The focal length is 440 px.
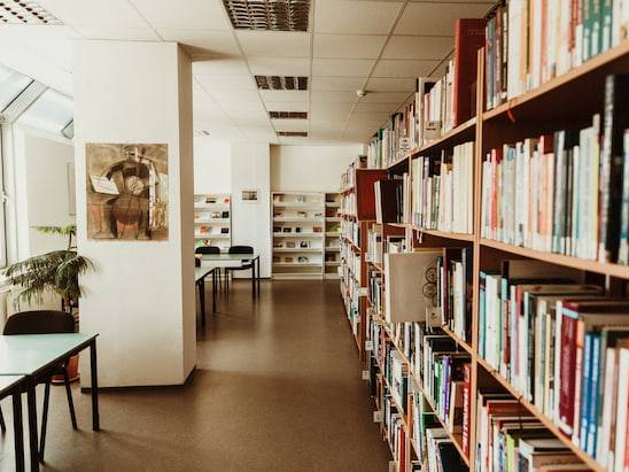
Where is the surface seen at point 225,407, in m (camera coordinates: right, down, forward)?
(-0.68, 1.32, 3.40)

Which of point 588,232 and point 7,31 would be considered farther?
point 7,31

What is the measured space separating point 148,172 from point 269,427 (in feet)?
7.04

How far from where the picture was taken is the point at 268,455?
2740 mm

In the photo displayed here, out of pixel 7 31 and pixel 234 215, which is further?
pixel 234 215

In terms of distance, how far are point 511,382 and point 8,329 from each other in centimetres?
319

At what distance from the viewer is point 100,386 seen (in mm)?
3642

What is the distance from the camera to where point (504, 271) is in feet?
4.04

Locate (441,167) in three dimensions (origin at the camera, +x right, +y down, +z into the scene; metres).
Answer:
(0.52, -0.28, 1.77)

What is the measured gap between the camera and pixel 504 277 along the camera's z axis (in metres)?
1.23

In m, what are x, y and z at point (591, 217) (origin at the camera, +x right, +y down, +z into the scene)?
(0.54, -0.04, 0.83)

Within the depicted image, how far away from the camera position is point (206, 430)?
3042 mm

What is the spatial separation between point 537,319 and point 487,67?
759mm

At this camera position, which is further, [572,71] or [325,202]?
[325,202]

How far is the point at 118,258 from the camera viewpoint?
357cm

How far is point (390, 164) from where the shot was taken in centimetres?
298

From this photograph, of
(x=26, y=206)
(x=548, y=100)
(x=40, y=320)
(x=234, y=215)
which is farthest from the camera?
(x=234, y=215)

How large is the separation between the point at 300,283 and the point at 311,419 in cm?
561

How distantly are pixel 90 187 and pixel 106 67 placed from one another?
951 millimetres

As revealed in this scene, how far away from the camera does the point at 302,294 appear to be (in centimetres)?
764

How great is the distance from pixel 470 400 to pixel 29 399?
2.14m

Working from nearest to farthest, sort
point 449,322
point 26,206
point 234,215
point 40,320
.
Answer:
point 449,322, point 40,320, point 26,206, point 234,215

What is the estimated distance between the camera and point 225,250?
8.94 metres
